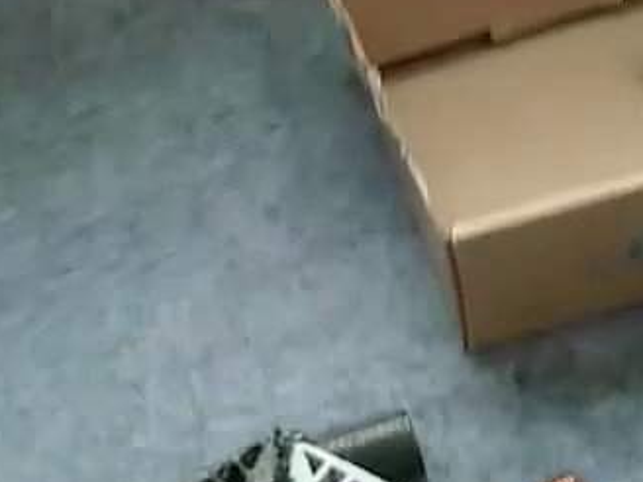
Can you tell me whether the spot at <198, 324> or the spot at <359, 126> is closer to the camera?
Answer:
The spot at <198, 324>.
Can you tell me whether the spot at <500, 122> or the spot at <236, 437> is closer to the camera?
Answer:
The spot at <236, 437>.
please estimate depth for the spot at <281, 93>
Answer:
13.7 in.
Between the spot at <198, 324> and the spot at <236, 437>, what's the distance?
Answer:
1.8 in.
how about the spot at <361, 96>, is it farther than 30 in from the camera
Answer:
No.
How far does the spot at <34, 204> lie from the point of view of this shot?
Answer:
13.2 in.
